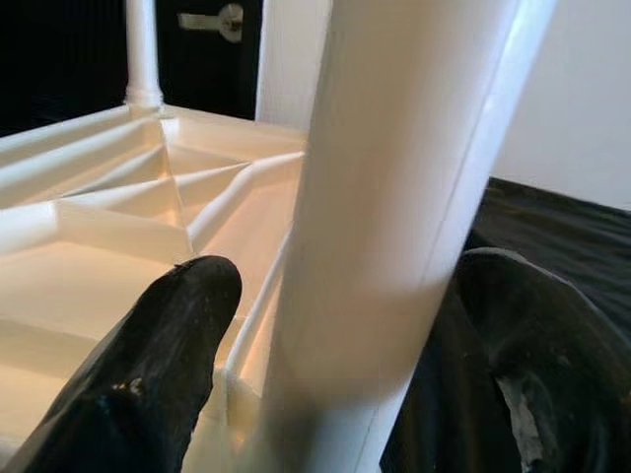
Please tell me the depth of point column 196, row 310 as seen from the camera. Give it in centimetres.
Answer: Depth: 7.6 centimetres.
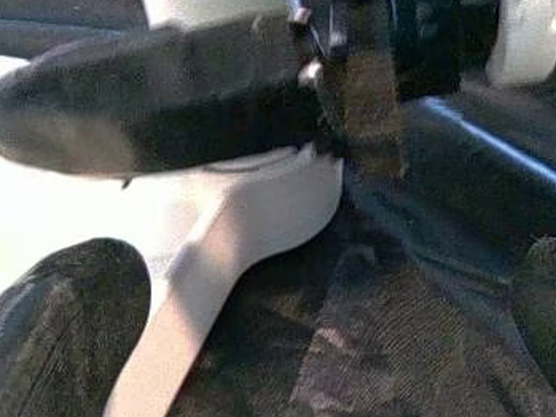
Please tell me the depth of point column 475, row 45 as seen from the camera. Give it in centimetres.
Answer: Depth: 11.7 centimetres.
